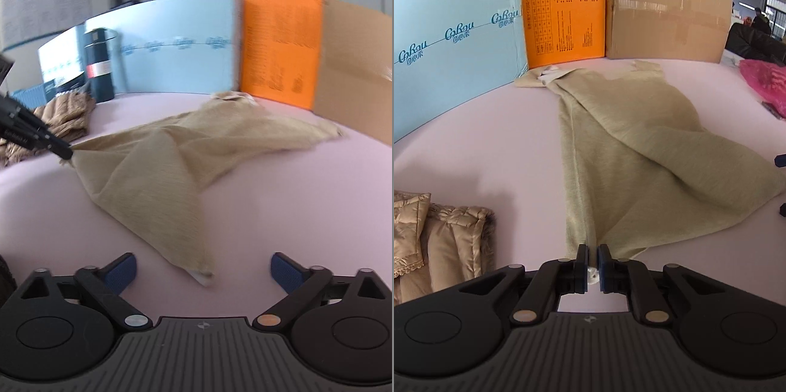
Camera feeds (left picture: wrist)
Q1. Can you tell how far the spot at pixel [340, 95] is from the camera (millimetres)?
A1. 373 millimetres

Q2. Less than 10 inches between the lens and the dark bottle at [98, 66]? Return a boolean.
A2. false

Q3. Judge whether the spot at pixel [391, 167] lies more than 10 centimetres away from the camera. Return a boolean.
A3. true

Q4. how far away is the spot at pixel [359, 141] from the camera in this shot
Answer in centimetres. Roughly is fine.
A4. 35 centimetres

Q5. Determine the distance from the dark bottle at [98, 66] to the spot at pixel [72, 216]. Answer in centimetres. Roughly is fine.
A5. 51 centimetres

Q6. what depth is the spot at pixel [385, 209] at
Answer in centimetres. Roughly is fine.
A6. 21 centimetres

